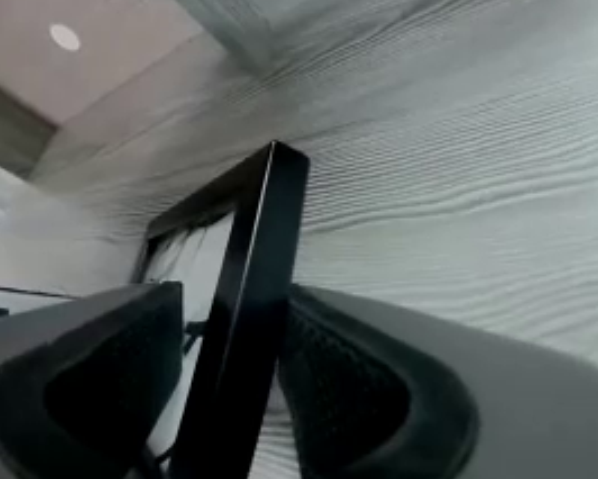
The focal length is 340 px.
Give me the range from the camera to the point at (540, 97). Give it in m. Use a full sentence.
Answer: The estimated depth of the point at (540, 97) from the camera is 0.113 meters.
Under 0.4 meters from the camera, the point at (250, 1)?
Answer: Yes
How far is the point at (452, 311) located from the point at (194, 37) in m? Use a full sentence.
Answer: Between the point at (452, 311) and the point at (194, 37), the distance is 0.376 meters.
